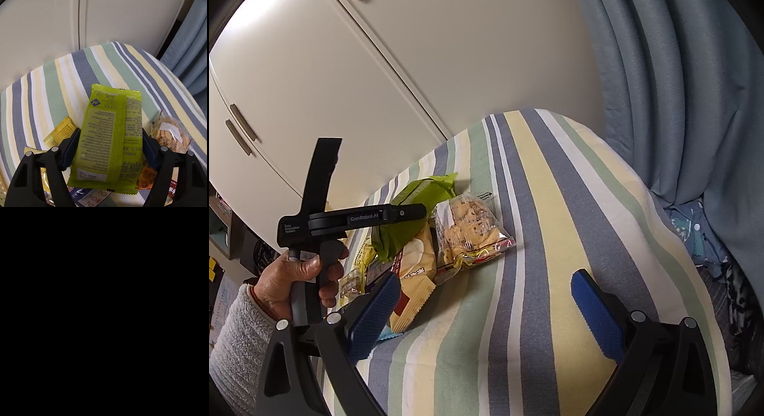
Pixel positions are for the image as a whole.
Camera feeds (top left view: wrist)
| the spot at column 120, row 160 z distance from camera (centimeters) | 8 |
| the spot at column 78, row 135 camera range (centimeters) | 10 |
| depth reading for the striped desk at column 46, row 82 (centimeters) | 18 |
| the spot at column 33, row 98 z distance from camera (centimeters) | 16 |
